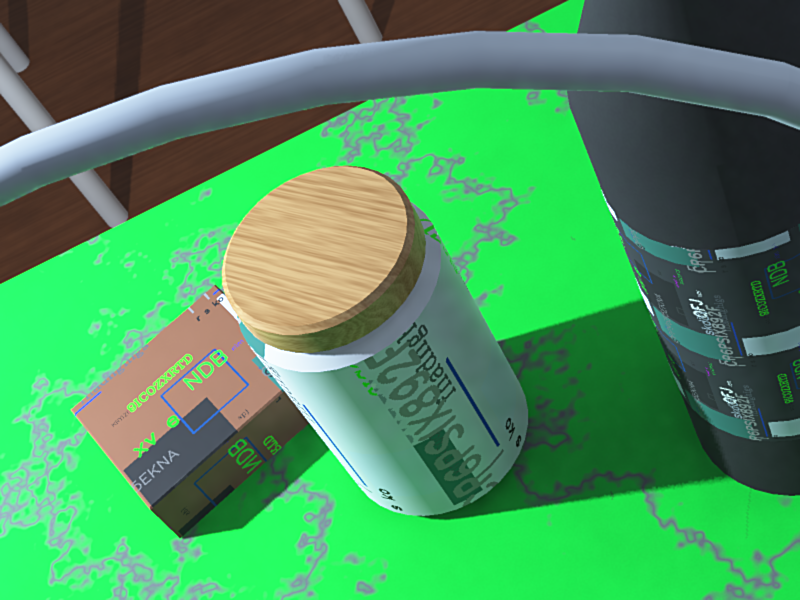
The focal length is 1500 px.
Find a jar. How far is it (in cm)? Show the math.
Location: (376, 339)
Edge pixels: (297, 405), (461, 277)
Span in the image = √((461 - 297)² + (405 - 277)²) = 208 px
Real span ≈ 7.2 cm
Depth = focal length · real span / span in the image = 1500 · 7.2 / 208 = 51.9 cm
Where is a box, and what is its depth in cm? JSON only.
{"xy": [191, 414], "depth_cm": 61.1}
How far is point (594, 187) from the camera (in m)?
0.64
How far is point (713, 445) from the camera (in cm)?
52.9
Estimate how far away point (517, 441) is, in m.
0.57
